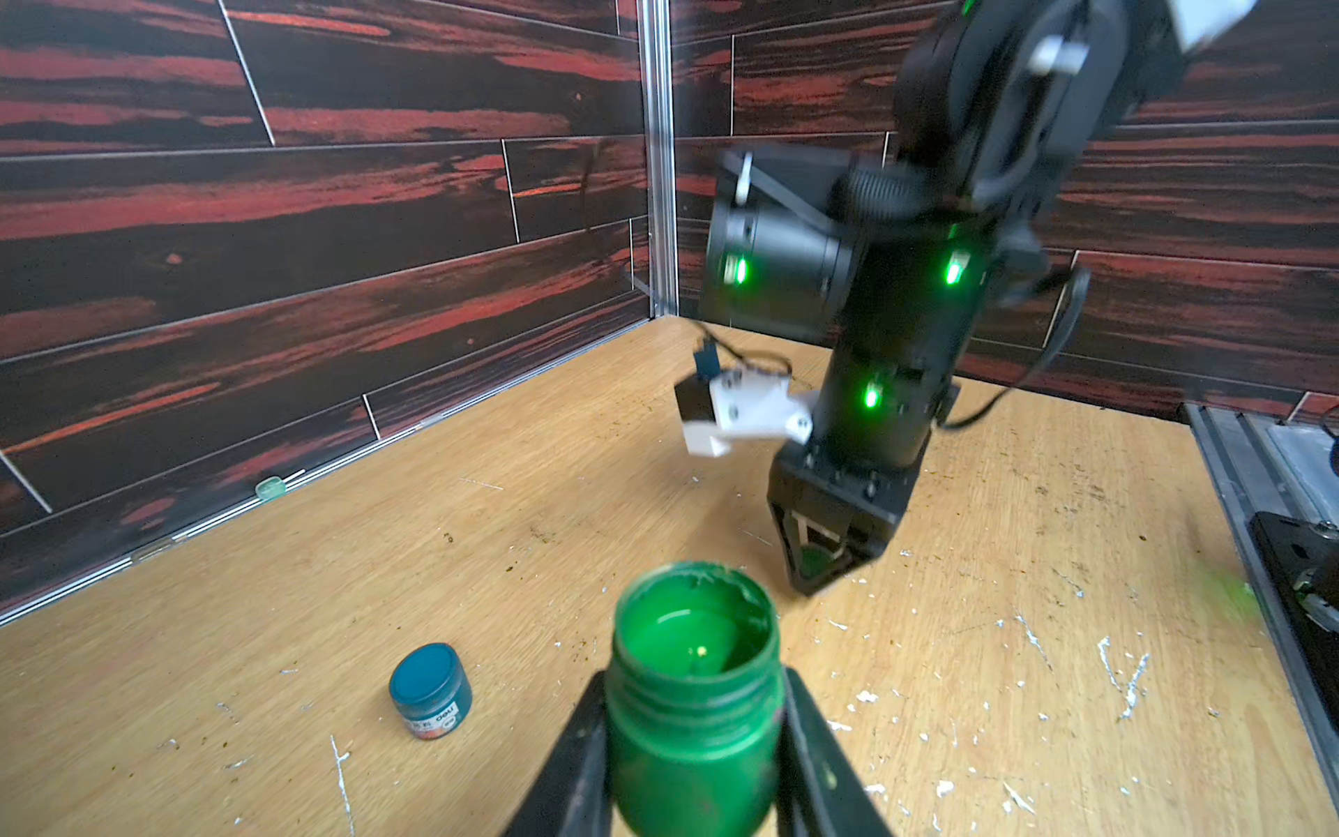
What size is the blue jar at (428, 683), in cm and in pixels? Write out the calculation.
Physical size: about 4.4 cm
Opposite edges: (411, 652), (453, 729)
Size in the image = sqrt((453 - 411)^2 + (729 - 652)^2) = 88 px
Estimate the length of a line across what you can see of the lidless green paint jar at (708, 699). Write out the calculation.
Physical size: about 2.8 cm
Opposite edges: (606, 699), (783, 699)
Size in the image = 783 - 606 = 177 px
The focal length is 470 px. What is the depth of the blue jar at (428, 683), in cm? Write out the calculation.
Distance = focal length * physical size / size in the image = 470 * 4.4 / 88 = 23.5 cm
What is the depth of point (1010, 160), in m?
0.159
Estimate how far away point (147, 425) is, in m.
0.370
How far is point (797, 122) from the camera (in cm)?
62.6
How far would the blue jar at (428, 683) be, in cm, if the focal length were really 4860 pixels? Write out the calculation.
Distance = focal length * physical size / size in the image = 4860 * 4.4 / 88 = 243.0 cm
